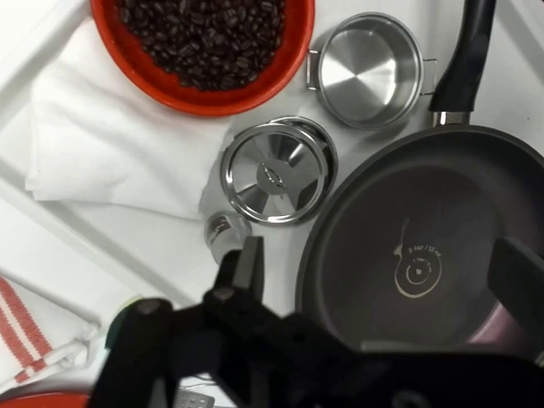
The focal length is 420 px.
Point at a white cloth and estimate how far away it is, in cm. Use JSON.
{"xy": [126, 152], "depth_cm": 32.4}
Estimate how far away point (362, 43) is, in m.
0.388
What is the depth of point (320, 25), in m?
0.386
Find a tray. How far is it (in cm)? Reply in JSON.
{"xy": [144, 244], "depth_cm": 38.1}
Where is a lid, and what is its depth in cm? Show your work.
Position in the image: (275, 166)
Endpoints: (221, 168), (327, 178)
Apparent span = √((327 − 221)² + (178 − 168)²) = 106 px
Physical span ≈ 9.9 cm
Distance = focal length × physical span / apparent span = 420 × 9.9 / 106 = 39.2 cm
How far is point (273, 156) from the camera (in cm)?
38.5
